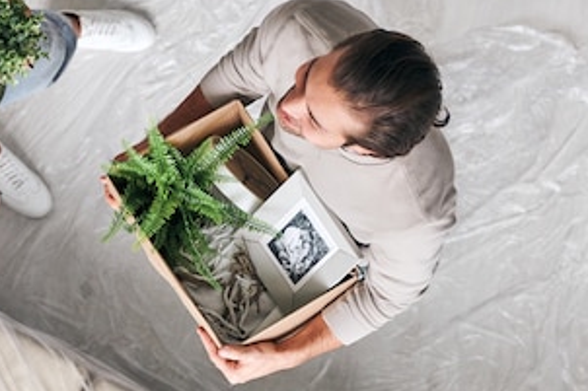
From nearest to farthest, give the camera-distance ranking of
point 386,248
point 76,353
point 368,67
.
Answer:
point 368,67 < point 386,248 < point 76,353

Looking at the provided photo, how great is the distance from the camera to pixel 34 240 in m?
2.18

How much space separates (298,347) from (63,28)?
0.86 meters

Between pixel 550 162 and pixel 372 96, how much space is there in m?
1.03

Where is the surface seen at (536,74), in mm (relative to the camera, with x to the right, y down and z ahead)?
(576, -288, 2188)

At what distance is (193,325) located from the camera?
2156 mm

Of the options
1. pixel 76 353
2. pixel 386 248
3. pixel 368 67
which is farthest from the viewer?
pixel 76 353

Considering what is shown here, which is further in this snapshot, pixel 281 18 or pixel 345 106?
pixel 281 18

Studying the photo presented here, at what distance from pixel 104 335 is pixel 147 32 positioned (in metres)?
0.73

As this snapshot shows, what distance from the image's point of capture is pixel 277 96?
160 cm

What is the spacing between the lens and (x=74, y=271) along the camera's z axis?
7.11 feet

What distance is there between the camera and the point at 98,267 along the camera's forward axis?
2170 millimetres

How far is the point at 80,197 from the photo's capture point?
2191 millimetres

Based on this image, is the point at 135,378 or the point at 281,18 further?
the point at 135,378

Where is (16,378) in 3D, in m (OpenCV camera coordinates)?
(-0.57, 0.38, 1.85)

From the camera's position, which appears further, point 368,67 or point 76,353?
point 76,353

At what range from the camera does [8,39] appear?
159 cm

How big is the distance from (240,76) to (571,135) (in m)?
0.92

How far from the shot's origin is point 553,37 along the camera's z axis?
7.21ft

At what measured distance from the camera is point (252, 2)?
2.22 meters

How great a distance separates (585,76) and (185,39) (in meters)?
0.96

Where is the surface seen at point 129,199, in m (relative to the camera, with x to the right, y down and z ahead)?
(-0.29, 0.01, 1.60)

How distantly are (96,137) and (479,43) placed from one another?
0.96 metres
